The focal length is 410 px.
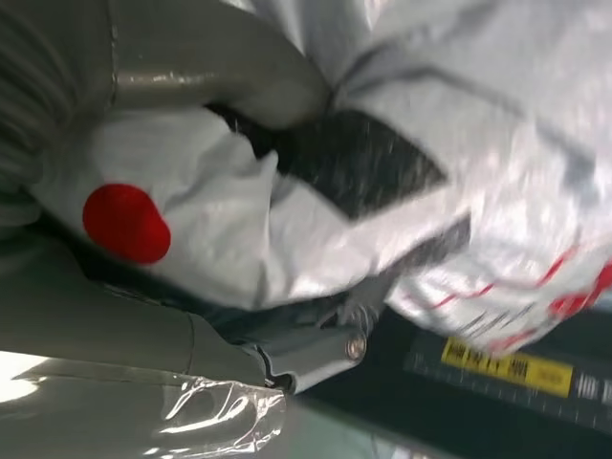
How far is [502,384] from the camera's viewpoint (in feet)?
0.83

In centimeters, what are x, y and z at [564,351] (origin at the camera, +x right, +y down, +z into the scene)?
(16.5, 7.8, 25.2)

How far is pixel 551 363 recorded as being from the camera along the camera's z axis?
251mm

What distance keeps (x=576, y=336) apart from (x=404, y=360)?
0.370 ft

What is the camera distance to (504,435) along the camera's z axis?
0.23 metres

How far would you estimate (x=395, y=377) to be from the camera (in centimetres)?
28.6

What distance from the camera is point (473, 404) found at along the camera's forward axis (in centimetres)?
25.2

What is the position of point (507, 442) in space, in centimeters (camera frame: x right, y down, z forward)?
(11.7, 12.4, 23.1)

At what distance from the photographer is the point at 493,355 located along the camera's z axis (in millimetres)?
268

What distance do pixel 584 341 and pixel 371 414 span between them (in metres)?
0.15

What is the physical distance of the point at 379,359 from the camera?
0.988 feet

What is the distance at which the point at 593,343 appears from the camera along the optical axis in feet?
0.82

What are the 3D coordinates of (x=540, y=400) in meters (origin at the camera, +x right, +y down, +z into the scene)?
(0.141, 0.103, 0.238)

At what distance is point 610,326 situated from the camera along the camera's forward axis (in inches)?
9.96

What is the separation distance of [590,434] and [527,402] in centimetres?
3.4
